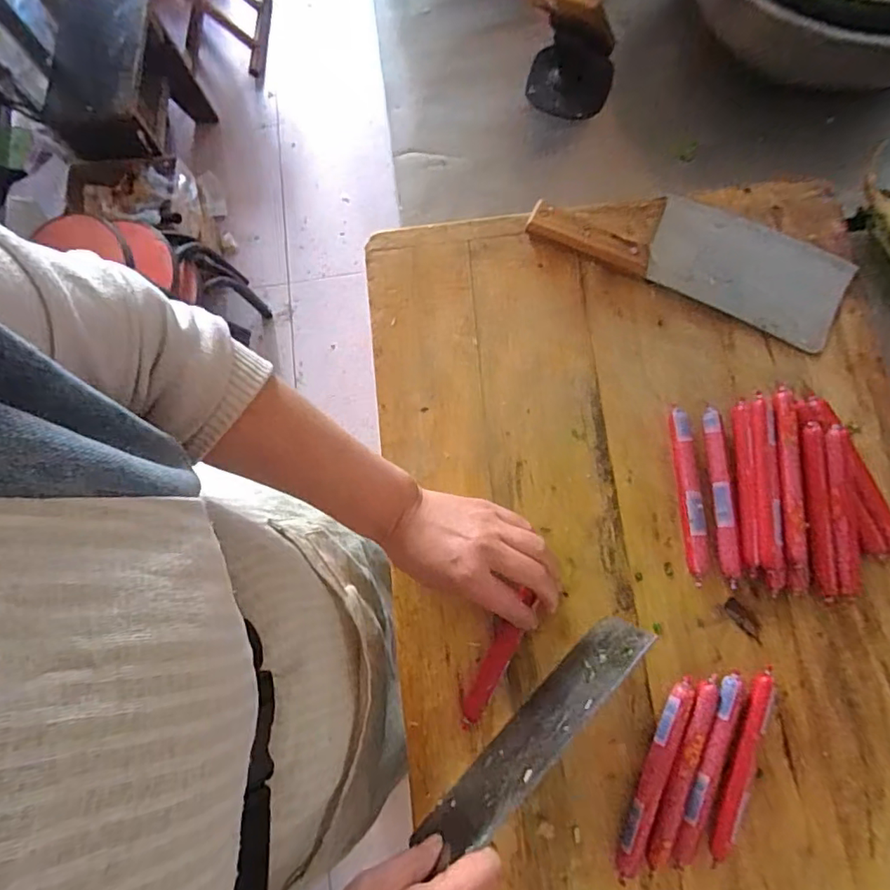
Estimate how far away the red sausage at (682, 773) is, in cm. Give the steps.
Opposite edges: (713, 677), (653, 869)
Real span ≈ 15.0 cm
Span in pixels = sqrt((713 - 653)^2 + (869 - 677)^2) = 201 px
Focal length ≈ 540 px
Depth = focal length * real span / span in pixels = 540 * 15.0 / 201 = 40.3 cm
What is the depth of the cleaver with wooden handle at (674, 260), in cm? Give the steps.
Opposite edges: (535, 203), (830, 329)
Real span ≈ 29.1 cm
Span in pixels = sqrt((830 - 535)^2 + (329 - 203)^2) = 321 px
Depth = focal length * real span / span in pixels = 540 * 29.1 / 321 = 49.0 cm
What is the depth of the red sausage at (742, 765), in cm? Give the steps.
Opposite edges: (769, 672), (715, 862)
Real span ≈ 14.5 cm
Span in pixels = sqrt((769 - 715)^2 + (862 - 672)^2) = 198 px
Depth = focal length * real span / span in pixels = 540 * 14.5 / 198 = 39.5 cm
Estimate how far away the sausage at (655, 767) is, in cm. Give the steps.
Opposite edges: (685, 679), (620, 878)
Real span ≈ 15.6 cm
Span in pixels = sqrt((685 - 620)^2 + (878 - 679)^2) = 209 px
Depth = focal length * real span / span in pixels = 540 * 15.6 / 209 = 40.3 cm
